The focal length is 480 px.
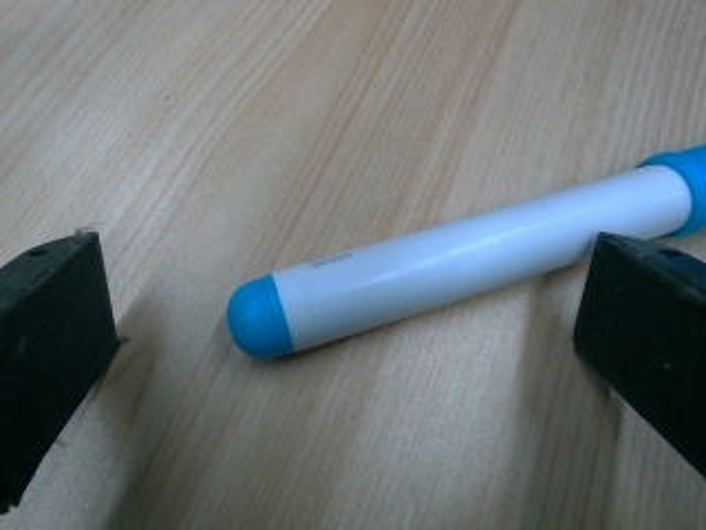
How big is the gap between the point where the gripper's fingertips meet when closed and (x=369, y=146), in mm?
30

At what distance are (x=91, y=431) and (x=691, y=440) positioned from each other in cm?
9.6

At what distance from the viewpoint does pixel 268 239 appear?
0.336 feet

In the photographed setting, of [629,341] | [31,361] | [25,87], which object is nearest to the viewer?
[31,361]

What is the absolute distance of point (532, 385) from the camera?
0.096m

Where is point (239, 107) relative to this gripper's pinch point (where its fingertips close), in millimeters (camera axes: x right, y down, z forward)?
(-27, -41, 3)

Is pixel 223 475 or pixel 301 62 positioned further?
pixel 301 62

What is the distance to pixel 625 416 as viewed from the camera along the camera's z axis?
96mm

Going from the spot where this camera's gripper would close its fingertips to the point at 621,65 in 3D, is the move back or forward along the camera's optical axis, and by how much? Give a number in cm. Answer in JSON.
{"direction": "forward", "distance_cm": 1.8}

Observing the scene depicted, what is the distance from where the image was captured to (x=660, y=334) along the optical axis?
0.071 metres

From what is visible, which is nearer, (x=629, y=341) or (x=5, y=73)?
(x=629, y=341)

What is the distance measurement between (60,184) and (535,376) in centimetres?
10.9

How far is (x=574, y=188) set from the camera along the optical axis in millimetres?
99

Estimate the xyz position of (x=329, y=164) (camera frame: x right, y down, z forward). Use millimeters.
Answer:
(-6, -23, 111)

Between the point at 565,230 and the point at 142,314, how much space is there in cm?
8.4

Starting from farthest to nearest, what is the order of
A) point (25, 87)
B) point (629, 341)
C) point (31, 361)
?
point (25, 87), point (629, 341), point (31, 361)

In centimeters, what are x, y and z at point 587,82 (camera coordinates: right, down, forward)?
(5.9, -4.6, 12.7)

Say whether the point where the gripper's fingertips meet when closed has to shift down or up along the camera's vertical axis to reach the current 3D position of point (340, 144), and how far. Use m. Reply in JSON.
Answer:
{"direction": "up", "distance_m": 0.030}

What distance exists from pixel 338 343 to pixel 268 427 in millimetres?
21

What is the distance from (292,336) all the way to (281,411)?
0.055 ft

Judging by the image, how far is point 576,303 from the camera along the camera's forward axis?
4.08 inches

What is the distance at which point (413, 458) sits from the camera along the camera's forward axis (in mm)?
89

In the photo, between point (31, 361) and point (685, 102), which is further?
point (685, 102)

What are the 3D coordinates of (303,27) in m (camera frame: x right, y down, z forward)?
(-0.013, -0.063, 0.127)

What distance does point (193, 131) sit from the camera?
0.111m

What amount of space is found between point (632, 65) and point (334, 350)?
10.8 cm

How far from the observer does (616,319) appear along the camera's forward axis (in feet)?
0.261
